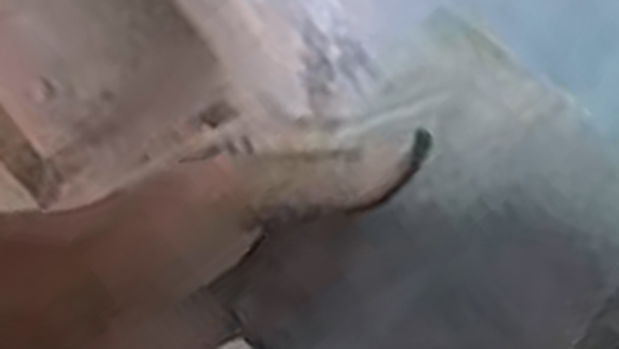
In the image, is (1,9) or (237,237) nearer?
(237,237)

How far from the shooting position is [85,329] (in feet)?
1.673

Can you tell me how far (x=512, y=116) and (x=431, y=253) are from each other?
0.176 ft

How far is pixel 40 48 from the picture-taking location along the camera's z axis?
1.637 metres

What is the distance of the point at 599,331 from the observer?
20.59 inches

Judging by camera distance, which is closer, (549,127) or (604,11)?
(549,127)

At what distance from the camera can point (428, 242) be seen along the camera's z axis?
49.6cm

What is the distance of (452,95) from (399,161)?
0.028m

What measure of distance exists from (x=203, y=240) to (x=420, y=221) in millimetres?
74

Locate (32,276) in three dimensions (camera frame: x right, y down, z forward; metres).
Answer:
(-0.093, 0.035, 0.498)

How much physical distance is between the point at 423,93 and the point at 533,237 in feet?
0.216

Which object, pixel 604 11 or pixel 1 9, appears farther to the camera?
pixel 1 9

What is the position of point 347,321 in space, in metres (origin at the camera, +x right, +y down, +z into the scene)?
(0.013, 0.051, 0.513)

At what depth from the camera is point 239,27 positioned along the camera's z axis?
1398 millimetres

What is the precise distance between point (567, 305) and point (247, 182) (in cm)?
11.2

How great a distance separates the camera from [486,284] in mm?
482

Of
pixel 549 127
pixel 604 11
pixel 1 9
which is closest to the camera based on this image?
pixel 549 127

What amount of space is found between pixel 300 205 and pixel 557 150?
0.289 feet

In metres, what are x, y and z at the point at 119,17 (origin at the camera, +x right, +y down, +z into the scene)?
(-0.207, -0.172, 1.616)

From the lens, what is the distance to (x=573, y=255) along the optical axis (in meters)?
0.465

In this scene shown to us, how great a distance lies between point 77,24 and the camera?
1.635 m

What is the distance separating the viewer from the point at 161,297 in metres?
0.509

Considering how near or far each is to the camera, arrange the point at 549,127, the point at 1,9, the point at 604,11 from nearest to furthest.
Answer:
the point at 549,127 → the point at 604,11 → the point at 1,9
